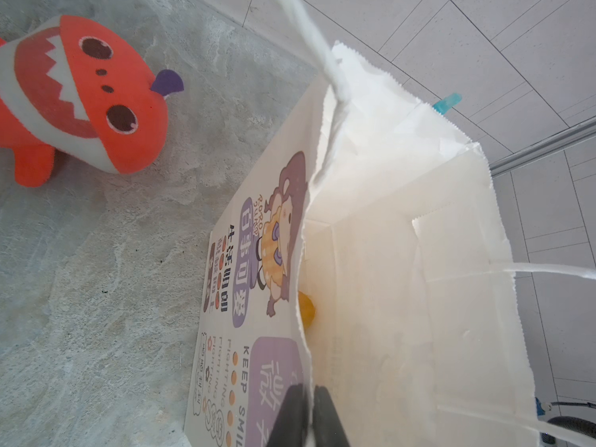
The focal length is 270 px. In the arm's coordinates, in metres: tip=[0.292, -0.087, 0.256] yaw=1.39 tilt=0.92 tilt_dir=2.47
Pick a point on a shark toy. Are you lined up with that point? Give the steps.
Shark toy: at (60, 95)
Where the gripper would land if it went straight down: (262, 381)
Gap right in the picture ≈ -0.132 m
Gap up in the picture ≈ 0.191 m
Picture right, in the arm's axes = (cos(yaw), sin(yaw)) = (cos(1.39), sin(1.39)) = (0.180, 0.984)
Picture up, in the arm's axes = (-sin(yaw), cos(yaw)) = (-0.984, 0.180)
Move = gap right × picture right + gap up × picture up = -0.132 × (0.180, 0.984) + 0.191 × (-0.984, 0.180) = (-0.212, -0.096) m
Goal = tip + move = (0.292, -0.087) + (-0.212, -0.096) = (0.080, -0.183) m
Distance to move = √((-0.212)² + (-0.096)²) = 0.233 m
Lined up (within 0.02 m)? 0.233 ≥ 0.02, so no
